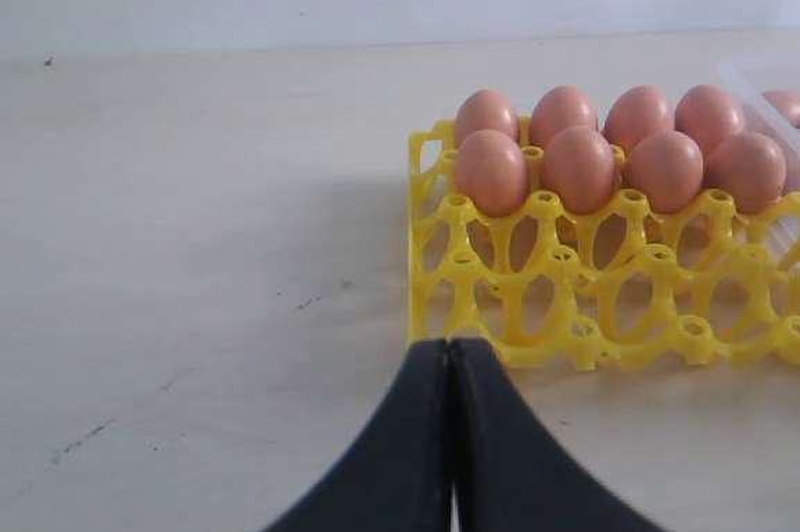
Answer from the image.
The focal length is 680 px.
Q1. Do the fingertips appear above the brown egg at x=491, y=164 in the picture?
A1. No.

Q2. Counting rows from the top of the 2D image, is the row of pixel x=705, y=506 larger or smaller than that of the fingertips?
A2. The row number is larger for pixel x=705, y=506.

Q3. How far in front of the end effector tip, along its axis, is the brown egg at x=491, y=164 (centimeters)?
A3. Around 24.3 cm forward.

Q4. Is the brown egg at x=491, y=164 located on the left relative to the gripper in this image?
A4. No

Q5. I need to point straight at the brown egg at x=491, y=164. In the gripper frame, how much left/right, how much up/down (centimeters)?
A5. Move 2.5 cm right and 3.2 cm down.

